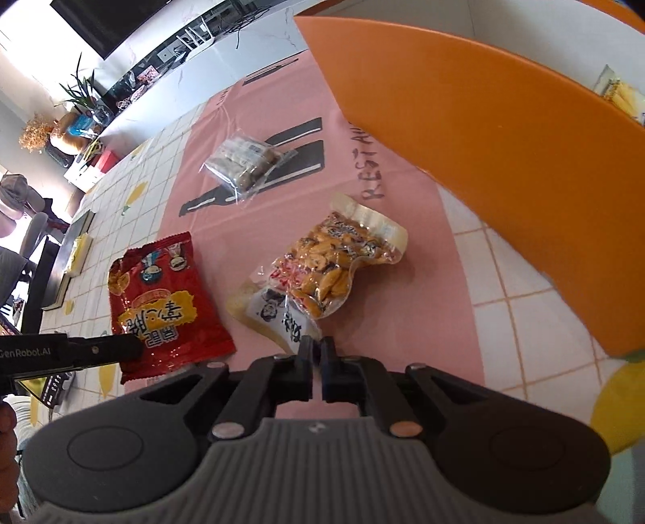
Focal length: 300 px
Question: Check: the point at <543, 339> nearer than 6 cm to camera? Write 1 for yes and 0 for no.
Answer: 0

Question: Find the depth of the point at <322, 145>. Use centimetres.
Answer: 24.9 cm.

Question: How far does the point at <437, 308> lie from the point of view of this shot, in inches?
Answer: 6.0 in.

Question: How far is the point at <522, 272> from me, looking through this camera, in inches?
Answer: 5.5 in.

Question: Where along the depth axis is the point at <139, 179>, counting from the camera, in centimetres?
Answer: 41.1 cm.

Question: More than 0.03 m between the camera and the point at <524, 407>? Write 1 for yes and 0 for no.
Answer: 1

